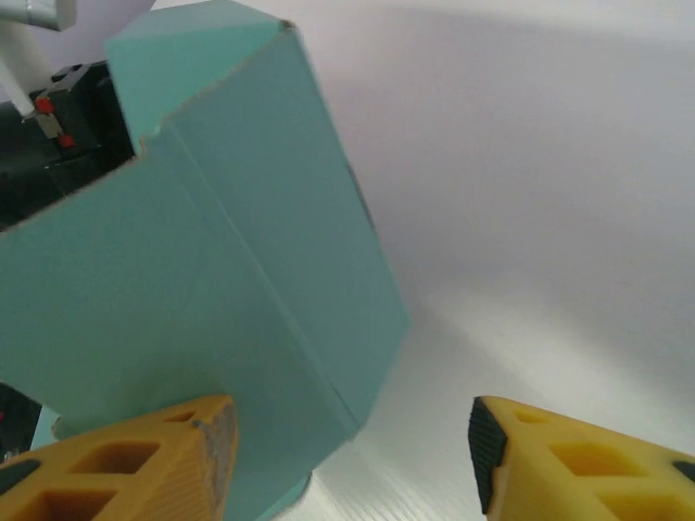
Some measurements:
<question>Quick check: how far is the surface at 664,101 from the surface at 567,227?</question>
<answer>7.0 cm.</answer>
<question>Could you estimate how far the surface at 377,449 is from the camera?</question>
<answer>21.4 cm.</answer>
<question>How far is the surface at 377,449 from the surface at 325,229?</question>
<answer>15.4 cm.</answer>
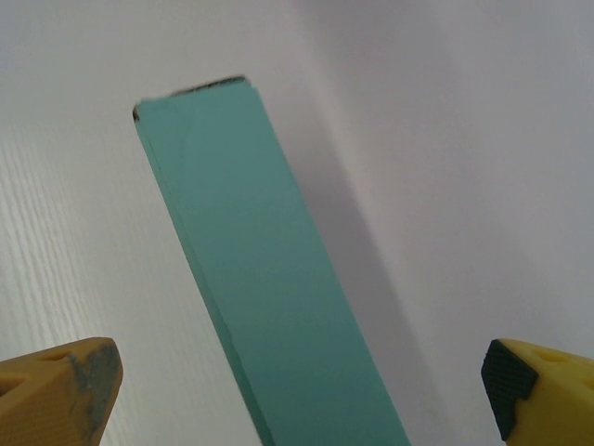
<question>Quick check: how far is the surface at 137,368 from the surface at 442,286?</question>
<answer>19.3 cm.</answer>
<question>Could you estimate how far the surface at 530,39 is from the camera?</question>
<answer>28.6 cm.</answer>
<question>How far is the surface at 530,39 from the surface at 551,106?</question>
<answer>5.7 cm.</answer>
